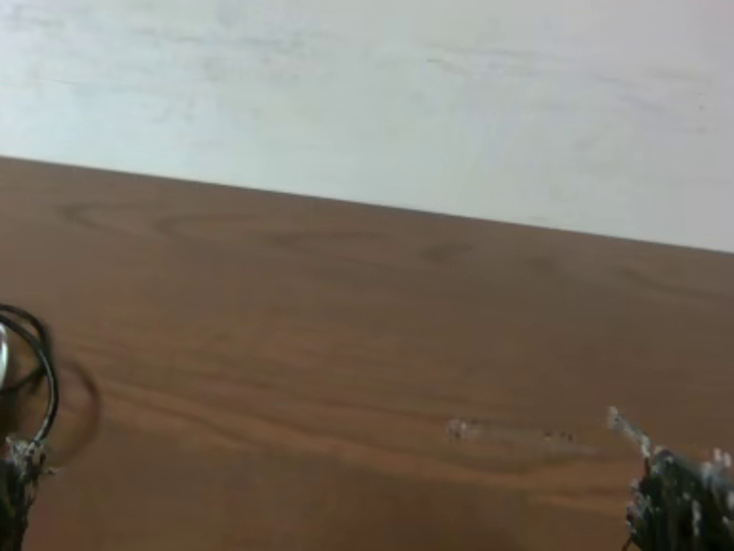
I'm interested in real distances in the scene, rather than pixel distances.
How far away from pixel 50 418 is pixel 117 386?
5.0cm

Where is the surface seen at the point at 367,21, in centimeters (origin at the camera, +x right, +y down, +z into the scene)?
(-0.1, -21.6, 53.6)

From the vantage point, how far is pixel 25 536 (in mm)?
253

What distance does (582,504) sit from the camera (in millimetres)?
315

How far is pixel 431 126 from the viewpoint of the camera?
0.572 meters

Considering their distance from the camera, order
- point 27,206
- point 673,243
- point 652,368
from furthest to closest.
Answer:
point 673,243 > point 27,206 > point 652,368

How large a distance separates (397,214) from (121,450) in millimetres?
364

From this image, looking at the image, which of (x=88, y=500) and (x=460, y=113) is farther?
(x=460, y=113)

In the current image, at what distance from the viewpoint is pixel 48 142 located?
0.611 meters

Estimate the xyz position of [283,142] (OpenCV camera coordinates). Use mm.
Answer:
(-81, -127, 589)

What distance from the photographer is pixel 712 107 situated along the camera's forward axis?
0.551 metres

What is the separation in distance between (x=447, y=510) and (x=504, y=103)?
37.7 cm

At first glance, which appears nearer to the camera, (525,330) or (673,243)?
(525,330)

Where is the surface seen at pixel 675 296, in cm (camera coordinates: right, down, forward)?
(24.8, 1.7, 52.0)

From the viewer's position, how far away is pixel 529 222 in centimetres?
60.8

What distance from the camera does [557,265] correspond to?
541 mm

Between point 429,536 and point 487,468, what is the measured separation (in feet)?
0.190

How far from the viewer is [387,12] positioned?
53.1cm

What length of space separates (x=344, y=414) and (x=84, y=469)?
0.140 metres

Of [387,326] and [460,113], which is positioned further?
[460,113]

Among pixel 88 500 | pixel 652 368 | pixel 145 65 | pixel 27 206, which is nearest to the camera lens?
pixel 88 500

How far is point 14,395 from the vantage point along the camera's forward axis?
330 millimetres
